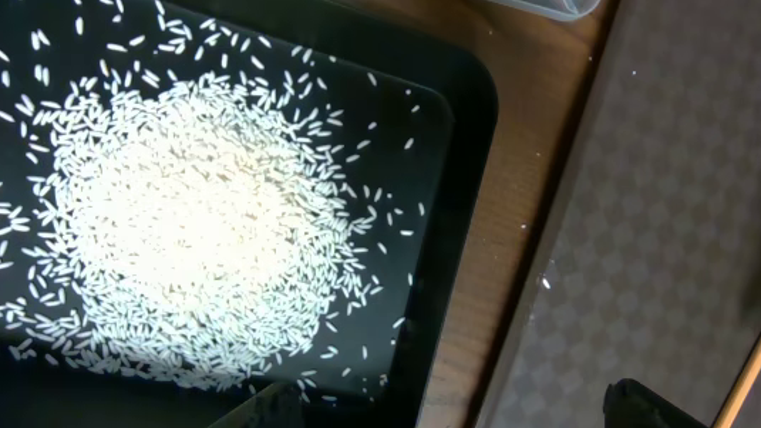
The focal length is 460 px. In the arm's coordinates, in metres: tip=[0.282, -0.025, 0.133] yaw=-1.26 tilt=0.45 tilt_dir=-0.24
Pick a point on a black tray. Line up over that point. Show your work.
Black tray: at (81, 405)
Going straight down, the gripper lands at: (379, 287)
Gap right in the picture: about -0.127 m
Gap up in the picture: about -0.046 m
Picture right, in the arm's axes = (cos(yaw), sin(yaw)) = (cos(-1.26), sin(-1.26)) = (0.306, -0.952)
Picture up, in the arm's axes = (-sin(yaw), cos(yaw)) = (0.952, 0.306)
Move = gap right * picture right + gap up * picture up = -0.127 * (0.306, -0.952) + (-0.046) * (0.952, 0.306) = (-0.083, 0.107) m
Target = tip + move = (0.282, -0.025) + (-0.083, 0.107) = (0.199, 0.082) m
Distance to move = sqrt((-0.083)^2 + 0.107^2) = 0.135 m
Lined up to begin with (within 0.02 m)? 0.135 >= 0.02, so no
